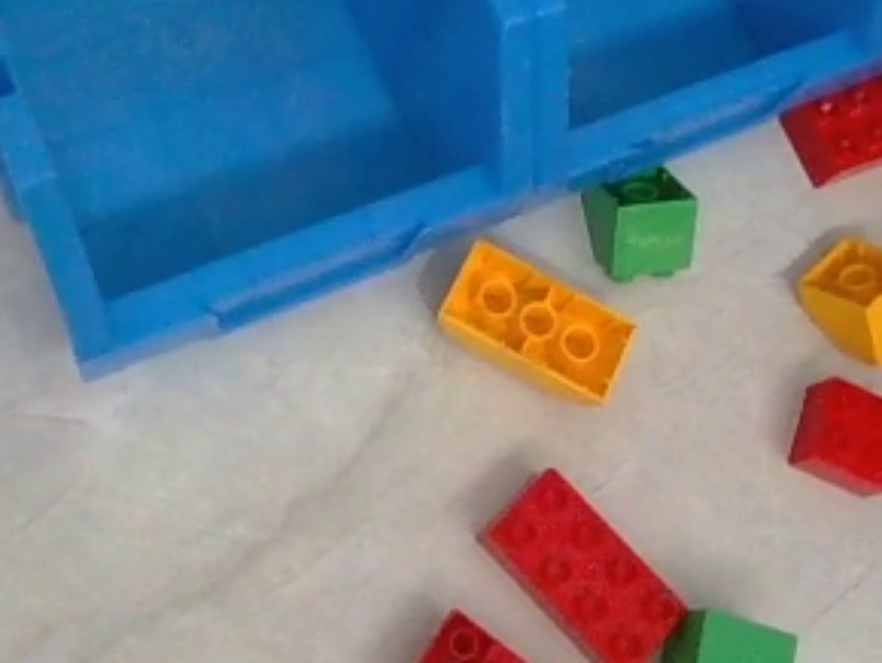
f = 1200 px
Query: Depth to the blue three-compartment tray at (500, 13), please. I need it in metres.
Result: 0.345 metres
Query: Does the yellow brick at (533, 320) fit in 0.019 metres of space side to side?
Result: no
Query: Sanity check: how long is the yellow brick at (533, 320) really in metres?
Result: 0.065 metres
